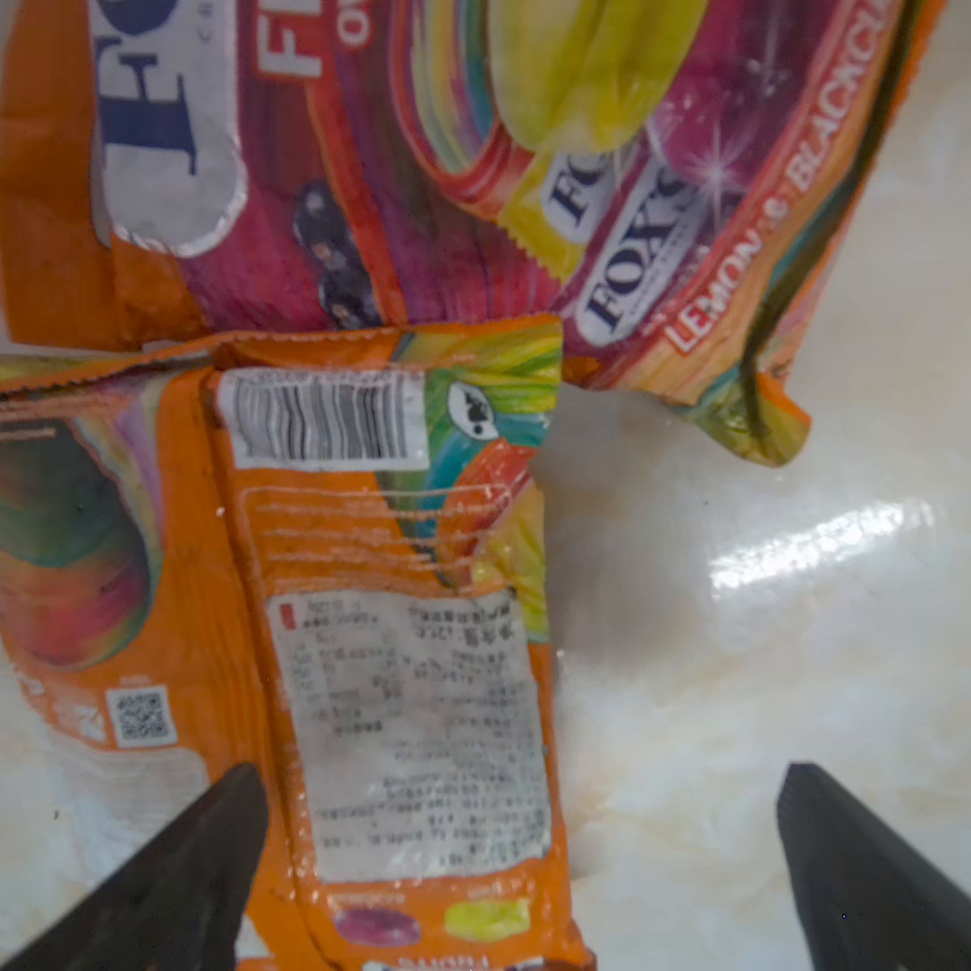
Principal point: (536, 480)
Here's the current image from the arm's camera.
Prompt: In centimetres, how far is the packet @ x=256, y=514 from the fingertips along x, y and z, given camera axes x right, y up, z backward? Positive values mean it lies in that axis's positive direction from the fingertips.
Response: (-4.7, 4.6, -0.5)

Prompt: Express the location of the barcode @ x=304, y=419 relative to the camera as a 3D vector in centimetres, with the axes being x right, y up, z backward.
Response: (-3.6, 1.0, -9.2)

